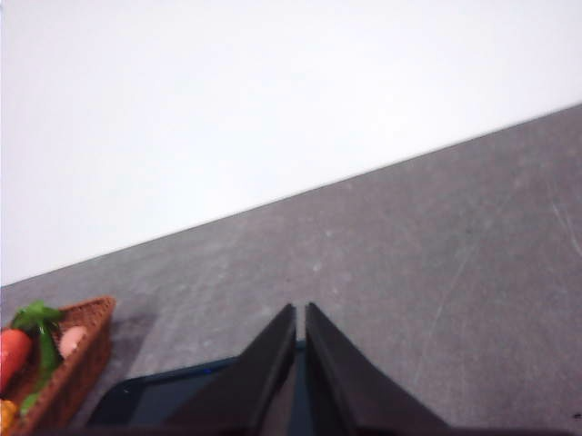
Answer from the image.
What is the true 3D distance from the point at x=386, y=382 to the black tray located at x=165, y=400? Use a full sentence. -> A string stretched from the point at x=386, y=382 to the black tray located at x=165, y=400 would measure 38.3 cm.
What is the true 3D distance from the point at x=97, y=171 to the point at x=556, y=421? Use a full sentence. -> A string stretched from the point at x=97, y=171 to the point at x=556, y=421 would measure 79.1 cm.
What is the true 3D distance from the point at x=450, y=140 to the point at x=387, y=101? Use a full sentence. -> A string stretched from the point at x=450, y=140 to the point at x=387, y=101 would measure 13.3 cm.
